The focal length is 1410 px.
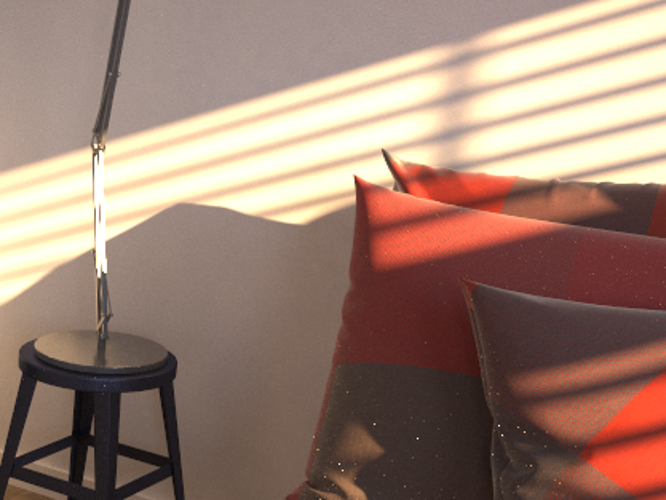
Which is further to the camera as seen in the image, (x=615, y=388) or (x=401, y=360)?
(x=401, y=360)

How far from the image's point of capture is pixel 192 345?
3.15 metres

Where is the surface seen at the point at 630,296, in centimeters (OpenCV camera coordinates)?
(44, 7, 217)

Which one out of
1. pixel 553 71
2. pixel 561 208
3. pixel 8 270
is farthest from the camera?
pixel 8 270

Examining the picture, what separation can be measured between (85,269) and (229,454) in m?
0.55

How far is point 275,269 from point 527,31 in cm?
72

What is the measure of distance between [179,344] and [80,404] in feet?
0.86

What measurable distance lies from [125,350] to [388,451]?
978 millimetres

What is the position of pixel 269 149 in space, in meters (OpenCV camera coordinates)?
(-0.14, -0.21, 3.00)

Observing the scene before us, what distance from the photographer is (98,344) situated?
292 cm

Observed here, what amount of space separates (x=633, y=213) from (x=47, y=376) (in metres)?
1.16

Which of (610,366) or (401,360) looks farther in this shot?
(401,360)

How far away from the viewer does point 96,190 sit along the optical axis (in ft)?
9.67

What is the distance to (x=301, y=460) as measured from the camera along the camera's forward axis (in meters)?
3.07

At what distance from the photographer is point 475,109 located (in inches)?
110

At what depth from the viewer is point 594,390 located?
1.94 m

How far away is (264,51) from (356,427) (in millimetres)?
1089

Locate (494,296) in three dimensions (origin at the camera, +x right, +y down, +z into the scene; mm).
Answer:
(226, 68, 2045)

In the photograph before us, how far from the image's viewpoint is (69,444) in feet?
10.2

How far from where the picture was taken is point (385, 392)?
2144mm

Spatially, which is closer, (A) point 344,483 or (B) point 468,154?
(A) point 344,483

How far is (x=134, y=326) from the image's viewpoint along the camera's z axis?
3212 mm

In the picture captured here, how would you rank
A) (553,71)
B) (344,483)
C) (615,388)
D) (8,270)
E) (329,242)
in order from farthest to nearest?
(8,270), (329,242), (553,71), (344,483), (615,388)
